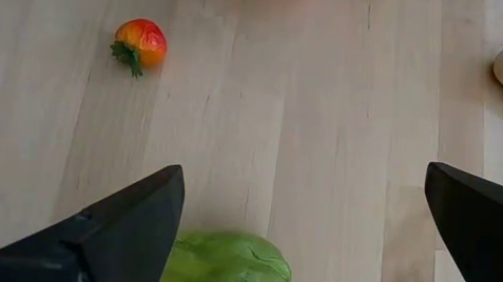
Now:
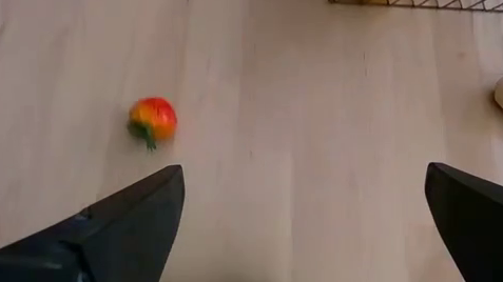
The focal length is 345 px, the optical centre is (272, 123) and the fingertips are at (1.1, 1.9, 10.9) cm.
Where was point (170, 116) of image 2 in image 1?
[160, 44]
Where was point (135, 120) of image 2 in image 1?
[122, 41]
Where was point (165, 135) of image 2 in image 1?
[152, 62]
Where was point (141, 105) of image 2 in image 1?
[130, 27]
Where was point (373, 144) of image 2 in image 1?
[366, 103]
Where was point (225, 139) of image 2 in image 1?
[216, 76]
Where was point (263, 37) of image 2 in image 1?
out of view
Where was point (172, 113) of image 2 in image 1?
[162, 40]
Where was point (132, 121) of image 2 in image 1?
[118, 42]
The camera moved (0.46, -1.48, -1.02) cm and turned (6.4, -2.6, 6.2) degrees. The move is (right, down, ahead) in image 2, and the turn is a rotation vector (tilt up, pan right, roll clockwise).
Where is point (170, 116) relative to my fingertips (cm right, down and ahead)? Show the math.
Same point in image 1: (160, 44)
Lens distortion: small, but the point shifts too little to triangulate reliably
Depth: about 24.9 cm
Right of the camera = (x - centre x) * depth / focal length = (170 - 272) * 24.9 / 345 = -7.4 cm
Down from the camera = (y - centre y) * depth / focal length = (116 - 123) * 24.9 / 345 = -0.5 cm
From the fingertips = (right, down, depth) - fingertips = (-7.4, -0.5, 24.9) - (1.1, 1.9, 10.9) = (-8.5, -2.4, 14.0) cm
If I closed now, would that point be between the fingertips? no
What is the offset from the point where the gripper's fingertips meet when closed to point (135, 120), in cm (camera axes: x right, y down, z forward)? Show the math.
Same point in image 1: (122, 41)
Lens distortion: small
With the camera's turn undone = (122, 41) rotated by (-6.4, 2.6, -6.2) degrees = (137, 97)
Parallax in y = 97 - 120 = -23 px
Pixels from centre = 97 - 123 = -26 px
Depth = (focal length * move down - pixels from centre * move ahead) / parallax = (345 * (-1.48) - (-26) * (-1.02)) / (-23) = (-510.6 - 26.52) / (-23) = -537.12 / (-23) = 23.4 cm
Right of the camera = (x - centre x) * depth / focal length = (135 - 272) * 23.4 / 345 = -9.3 cm
Down from the camera = (y - centre y) * depth / focal length = (120 - 123) * 23.4 / 345 = -0.2 cm
From the fingertips = (right, down, depth) - fingertips = (-9.3, -0.2, 23.4) - (1.1, 1.9, 10.9) = (-10.4, -2.1, 12.5) cm
If I closed now, would that point be between the fingertips? no
